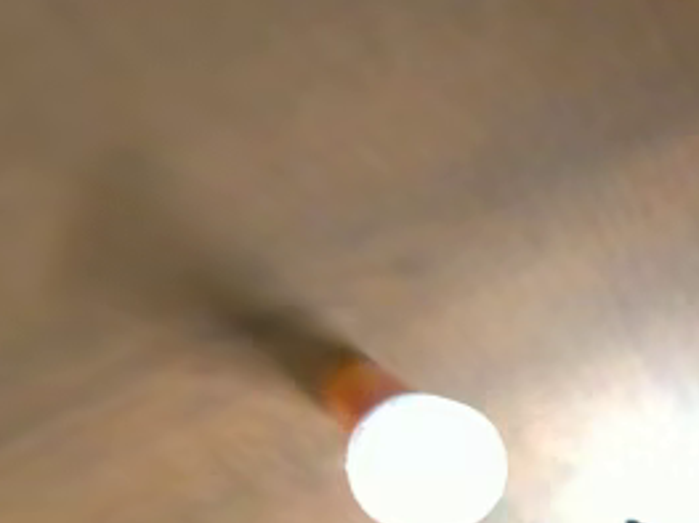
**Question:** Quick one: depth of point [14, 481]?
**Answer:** Depth: 32.8cm.

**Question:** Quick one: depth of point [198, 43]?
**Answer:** Depth: 33.5cm.

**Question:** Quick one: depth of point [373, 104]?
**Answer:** Depth: 34.4cm.

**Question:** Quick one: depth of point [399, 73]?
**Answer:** Depth: 34.5cm.

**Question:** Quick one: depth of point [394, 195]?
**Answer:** Depth: 34.5cm.

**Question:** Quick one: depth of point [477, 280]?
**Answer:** Depth: 35.0cm.

